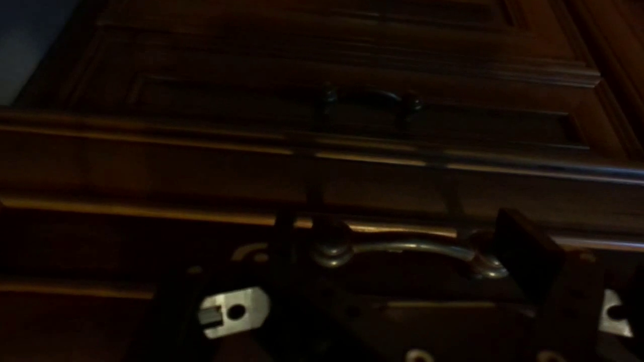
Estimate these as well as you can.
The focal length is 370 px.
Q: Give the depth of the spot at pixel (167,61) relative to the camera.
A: 340 millimeters.
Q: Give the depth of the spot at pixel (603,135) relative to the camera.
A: 335 millimeters.
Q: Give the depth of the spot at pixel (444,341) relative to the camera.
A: 83 millimeters.
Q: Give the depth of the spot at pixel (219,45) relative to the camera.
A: 359 millimeters.
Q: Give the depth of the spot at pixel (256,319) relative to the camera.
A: 117 millimeters.
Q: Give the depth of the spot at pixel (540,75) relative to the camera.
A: 371 millimeters.
